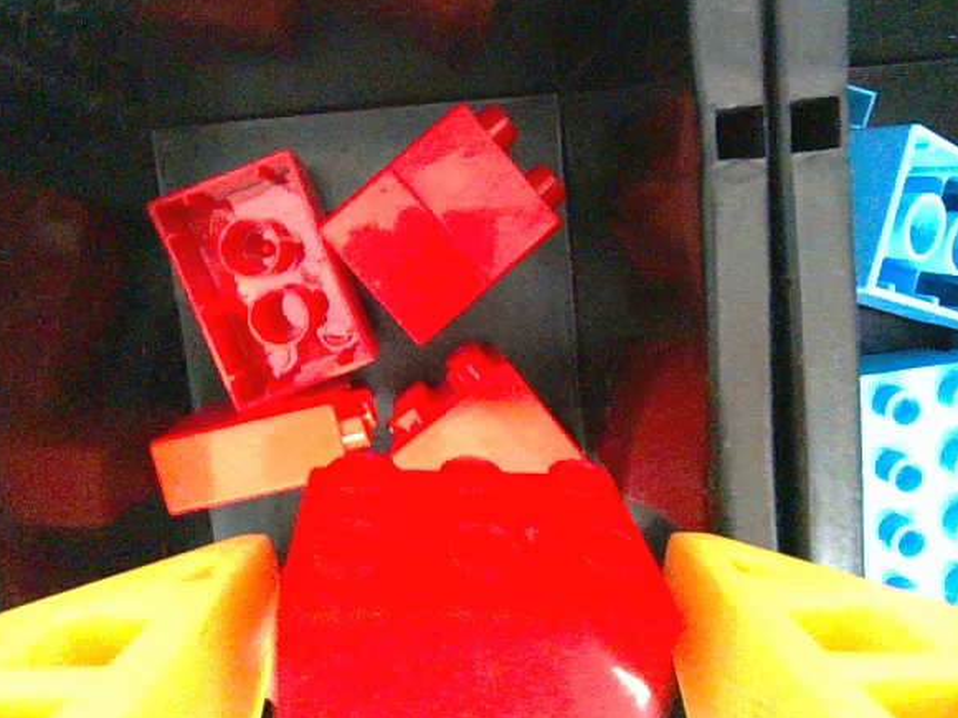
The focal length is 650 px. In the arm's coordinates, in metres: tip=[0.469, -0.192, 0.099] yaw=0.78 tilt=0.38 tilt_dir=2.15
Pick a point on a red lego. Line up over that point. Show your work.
Red lego: at (469, 585)
Where the gripper would land: (470, 569)
Gap right in the picture ≈ -0.001 m
Gap up in the picture ≈ 0.007 m (measured parallel to the ground, though from here the point appears below the landing spot)
Picture right, in the arm's axes = (cos(yaw), sin(yaw)) = (cos(0.78), sin(0.78)) = (0.711, 0.703)
Picture up, in the arm's axes = (-sin(yaw), cos(yaw)) = (-0.703, 0.711)
Move = gap right × picture right + gap up × picture up = -0.001 × (0.711, 0.703) + 0.007 × (-0.703, 0.711) = (-0.006, 0.004) m
Goal = tip + move = (0.469, -0.192) + (-0.006, 0.004) = (0.463, -0.188) m
Distance to move = √((-0.006)² + 0.004²) = 0.007 m
Lined up before the move (within 0.02 m)? 0.007 < 0.02, so yes
